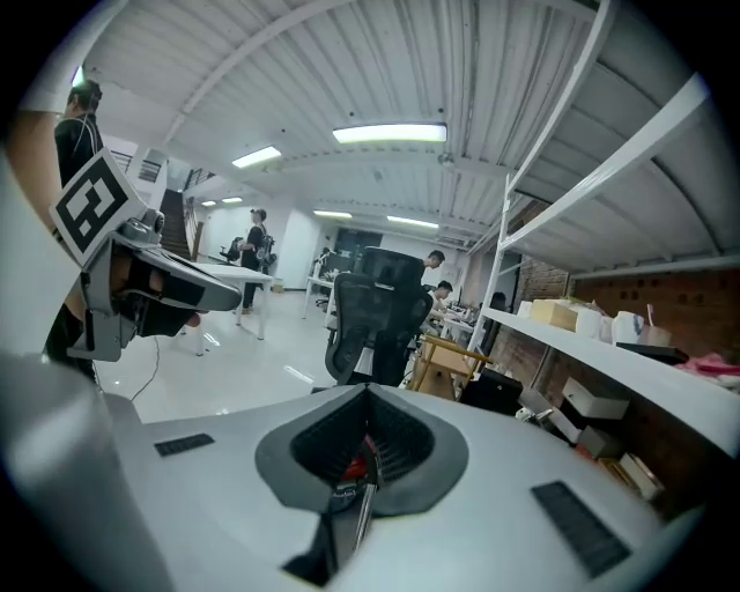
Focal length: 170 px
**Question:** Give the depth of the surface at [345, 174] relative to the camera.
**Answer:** Around 286.8 centimetres.

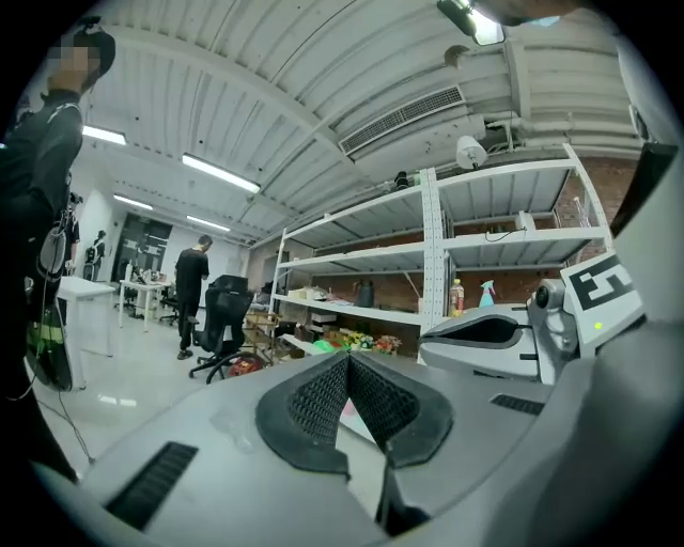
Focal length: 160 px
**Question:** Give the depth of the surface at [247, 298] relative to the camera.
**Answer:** Around 158.5 centimetres.

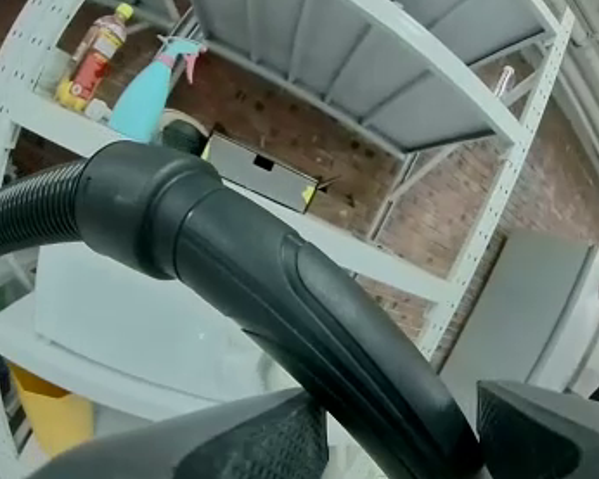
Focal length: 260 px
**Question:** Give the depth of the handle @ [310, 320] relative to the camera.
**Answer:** Around 9.0 centimetres.

